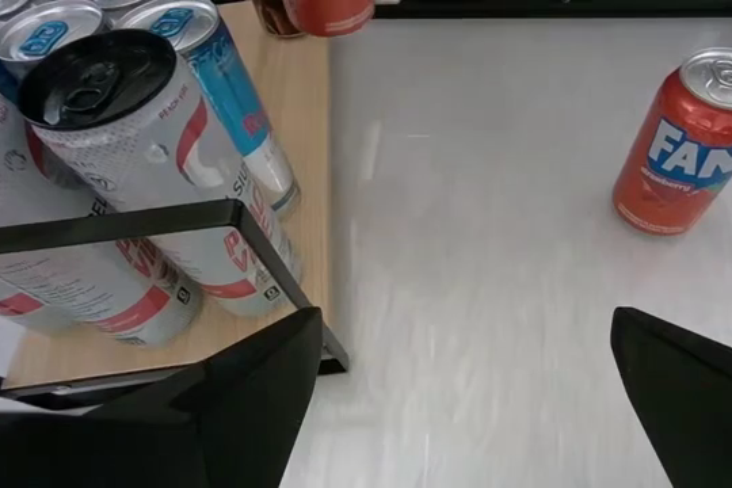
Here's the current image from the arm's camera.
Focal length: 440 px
Q1. Seen from the camera, to align the gripper with the red can seen at (715, 107), should I move the gripper right or left?
A1. right

Q2. To guard the silver-topped can seen at (61, 21) against a sideways collision with the red can seen at (715, 107), on which side of the silver-topped can seen at (61, 21) should a bumper go, left or right?
A2. right

Q3. Rotate this image 180 degrees: would the silver-topped can seen at (61, 21) then appear lower than the red can seen at (715, 107)?
A3. yes

